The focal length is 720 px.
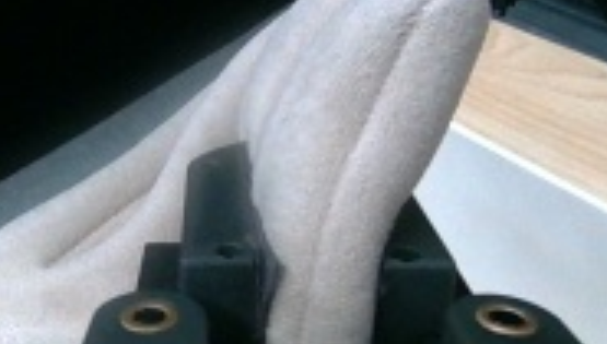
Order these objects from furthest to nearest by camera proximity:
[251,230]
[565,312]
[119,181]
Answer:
[565,312] > [119,181] > [251,230]

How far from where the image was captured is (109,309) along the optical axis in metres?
0.07

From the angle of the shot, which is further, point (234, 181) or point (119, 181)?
point (119, 181)

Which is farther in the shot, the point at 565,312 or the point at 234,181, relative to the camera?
the point at 565,312

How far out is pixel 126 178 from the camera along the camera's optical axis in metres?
0.16

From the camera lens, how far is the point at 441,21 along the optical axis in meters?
0.09

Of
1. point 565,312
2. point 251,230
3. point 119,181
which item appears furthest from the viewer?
point 565,312

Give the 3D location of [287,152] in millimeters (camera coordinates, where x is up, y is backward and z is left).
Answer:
(2, -89, 2)

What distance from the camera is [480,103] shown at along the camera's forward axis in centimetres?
45.4

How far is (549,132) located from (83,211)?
1.076 feet

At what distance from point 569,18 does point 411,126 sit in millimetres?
1497

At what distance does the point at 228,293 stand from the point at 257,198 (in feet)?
0.05

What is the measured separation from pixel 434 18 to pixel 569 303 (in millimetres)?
180

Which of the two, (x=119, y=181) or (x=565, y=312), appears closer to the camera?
(x=119, y=181)

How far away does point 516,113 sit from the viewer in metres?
0.44

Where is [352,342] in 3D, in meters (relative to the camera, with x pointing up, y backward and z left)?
(-0.019, -0.081, -0.005)

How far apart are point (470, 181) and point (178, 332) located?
18.7cm

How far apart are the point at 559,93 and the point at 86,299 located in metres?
0.37

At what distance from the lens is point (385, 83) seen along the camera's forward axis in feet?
0.29

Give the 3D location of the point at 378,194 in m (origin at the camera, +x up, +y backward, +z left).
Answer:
(-0.003, -0.085, -0.009)

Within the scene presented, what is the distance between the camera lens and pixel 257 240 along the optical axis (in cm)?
8.3

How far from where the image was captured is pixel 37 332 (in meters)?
0.14

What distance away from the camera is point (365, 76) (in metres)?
0.09
